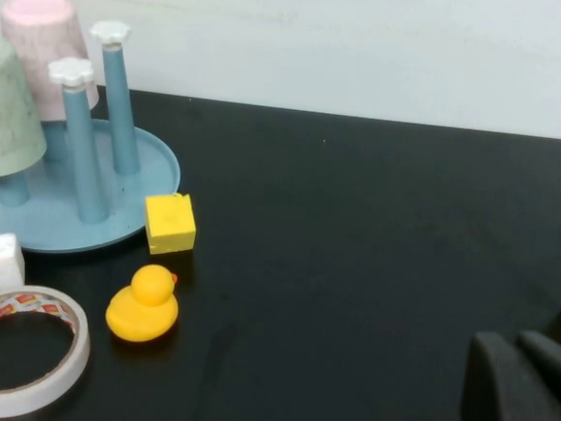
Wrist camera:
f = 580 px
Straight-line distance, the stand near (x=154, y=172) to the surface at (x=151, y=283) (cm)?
13.1 centimetres

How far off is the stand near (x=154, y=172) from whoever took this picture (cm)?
43.8 centimetres

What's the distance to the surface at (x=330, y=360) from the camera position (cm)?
33.6 centimetres

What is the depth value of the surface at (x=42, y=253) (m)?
0.372 metres

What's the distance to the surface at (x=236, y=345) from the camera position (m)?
0.336 metres

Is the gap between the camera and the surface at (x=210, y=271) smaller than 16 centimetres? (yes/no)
no

